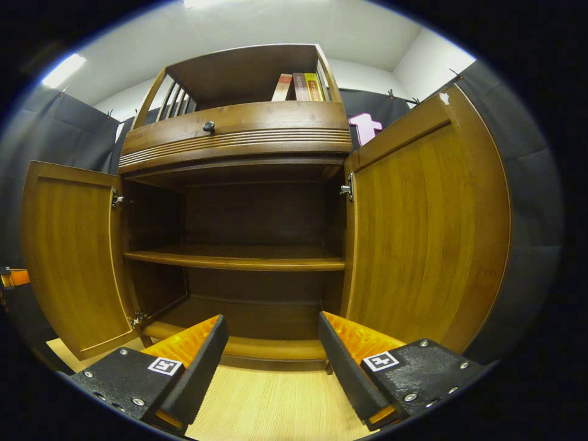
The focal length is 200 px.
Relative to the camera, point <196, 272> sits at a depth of 29.0 in.
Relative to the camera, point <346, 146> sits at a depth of 15.6 in.
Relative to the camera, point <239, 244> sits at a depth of 28.5 in.
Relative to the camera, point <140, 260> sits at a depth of 15.4 in.
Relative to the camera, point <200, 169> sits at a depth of 16.0 in.
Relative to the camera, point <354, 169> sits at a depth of 14.1 in.
